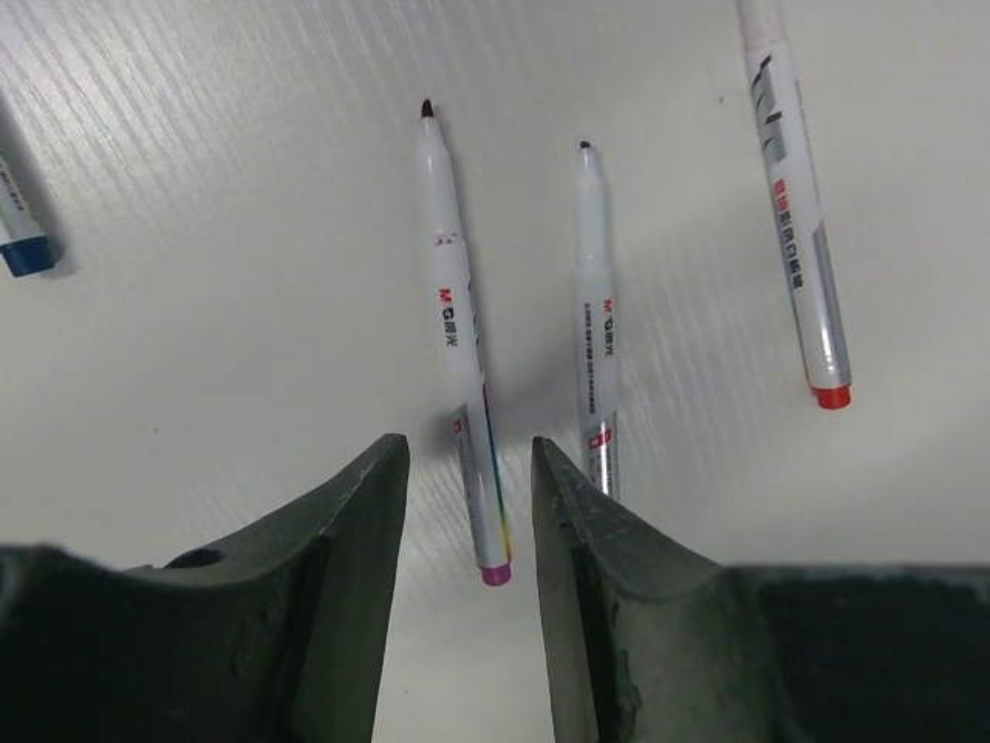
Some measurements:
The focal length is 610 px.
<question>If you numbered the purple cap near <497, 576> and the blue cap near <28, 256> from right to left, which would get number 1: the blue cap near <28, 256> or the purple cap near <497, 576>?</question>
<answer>the purple cap</answer>
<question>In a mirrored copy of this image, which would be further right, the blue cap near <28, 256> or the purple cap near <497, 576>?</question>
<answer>the blue cap</answer>
